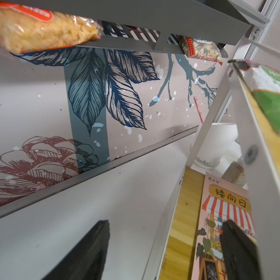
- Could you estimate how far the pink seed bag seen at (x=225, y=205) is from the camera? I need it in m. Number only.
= 0.232
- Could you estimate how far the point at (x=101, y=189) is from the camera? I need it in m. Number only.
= 0.408
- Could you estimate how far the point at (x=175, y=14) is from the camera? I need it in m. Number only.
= 0.159
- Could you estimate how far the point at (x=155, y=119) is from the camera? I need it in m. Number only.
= 0.550
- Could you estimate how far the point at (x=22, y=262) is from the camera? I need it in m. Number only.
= 0.298
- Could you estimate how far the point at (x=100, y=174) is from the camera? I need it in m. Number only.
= 0.449
